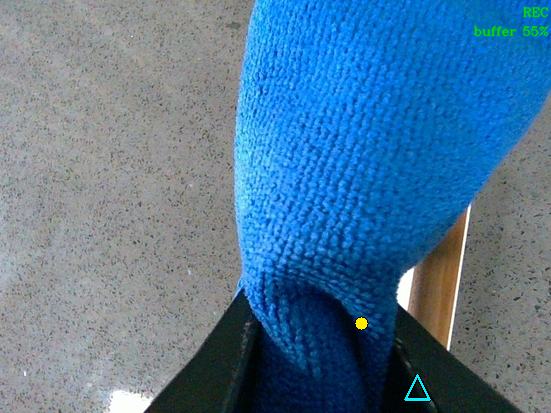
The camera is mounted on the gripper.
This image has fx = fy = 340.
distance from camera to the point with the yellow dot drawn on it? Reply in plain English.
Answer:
I'd estimate 6.8 centimeters.
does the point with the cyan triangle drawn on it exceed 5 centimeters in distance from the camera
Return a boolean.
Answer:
true
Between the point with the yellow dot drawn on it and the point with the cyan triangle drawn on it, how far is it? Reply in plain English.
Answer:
My estimate is 1.4 centimeters.
